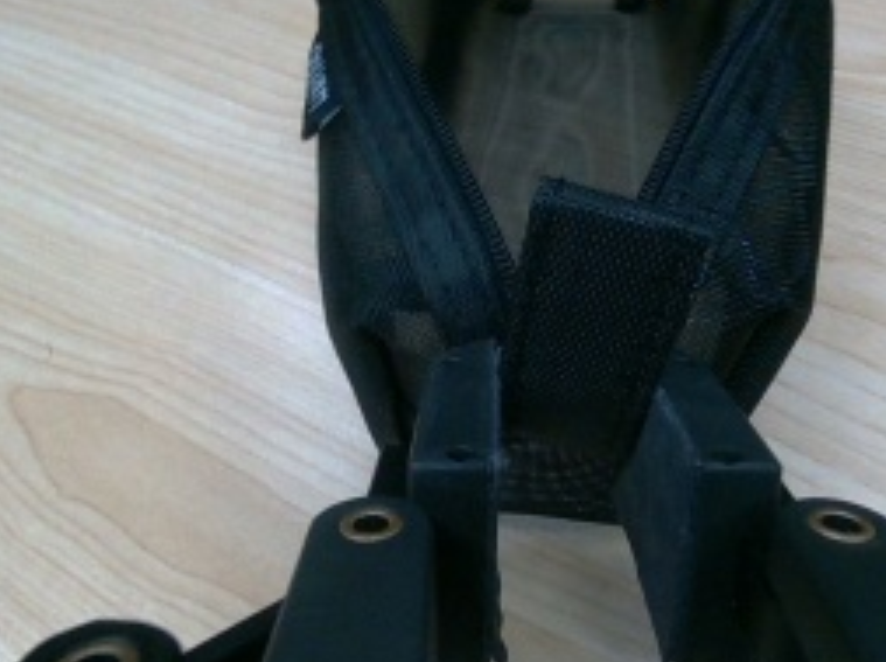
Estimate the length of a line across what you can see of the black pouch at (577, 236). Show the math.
Physical span ≈ 6.3 cm
Endpoints: (320, 236), (817, 236)
Span in the image = 817 − 320 = 497 px
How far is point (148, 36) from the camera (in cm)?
25.7
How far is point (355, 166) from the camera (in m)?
0.098
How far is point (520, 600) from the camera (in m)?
0.140
